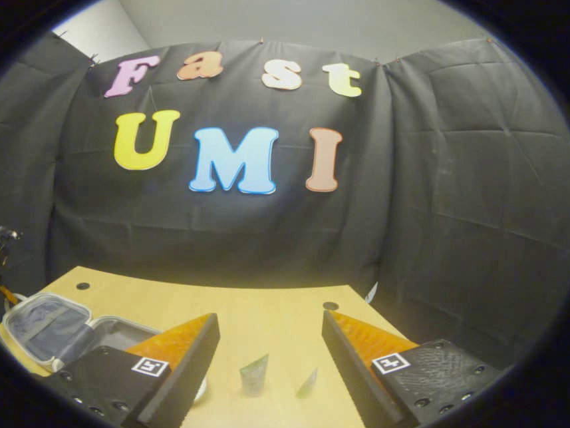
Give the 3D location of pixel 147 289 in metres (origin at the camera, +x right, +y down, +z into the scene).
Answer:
(-0.460, 0.287, 0.559)

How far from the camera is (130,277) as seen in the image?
1.947 ft

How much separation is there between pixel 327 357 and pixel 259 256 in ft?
1.757

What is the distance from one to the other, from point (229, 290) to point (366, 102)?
1.094 meters

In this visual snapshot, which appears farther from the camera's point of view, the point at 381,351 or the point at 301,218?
the point at 301,218

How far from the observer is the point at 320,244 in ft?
2.891

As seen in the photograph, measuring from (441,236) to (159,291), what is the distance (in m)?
1.030

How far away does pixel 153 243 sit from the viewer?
752 mm

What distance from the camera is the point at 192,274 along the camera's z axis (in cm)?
79.5

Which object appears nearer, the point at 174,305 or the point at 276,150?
the point at 174,305

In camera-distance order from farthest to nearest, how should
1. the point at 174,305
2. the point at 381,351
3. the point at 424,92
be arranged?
the point at 424,92, the point at 174,305, the point at 381,351

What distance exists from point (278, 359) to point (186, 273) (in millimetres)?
588

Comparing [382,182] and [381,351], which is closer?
[381,351]

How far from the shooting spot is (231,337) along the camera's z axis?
42.8 centimetres

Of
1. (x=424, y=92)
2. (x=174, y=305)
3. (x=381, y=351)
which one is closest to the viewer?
(x=381, y=351)

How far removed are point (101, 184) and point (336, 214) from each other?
1.059 m

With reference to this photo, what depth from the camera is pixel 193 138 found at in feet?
2.414

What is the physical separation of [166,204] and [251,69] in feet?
2.522

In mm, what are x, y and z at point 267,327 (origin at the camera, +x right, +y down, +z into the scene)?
(-43, 345, 489)

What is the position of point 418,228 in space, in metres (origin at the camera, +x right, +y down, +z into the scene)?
(0.544, 0.063, 0.732)

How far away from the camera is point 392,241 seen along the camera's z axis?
2.771 ft

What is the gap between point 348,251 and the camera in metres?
0.897

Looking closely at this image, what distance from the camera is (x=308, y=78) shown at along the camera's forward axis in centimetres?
77.7
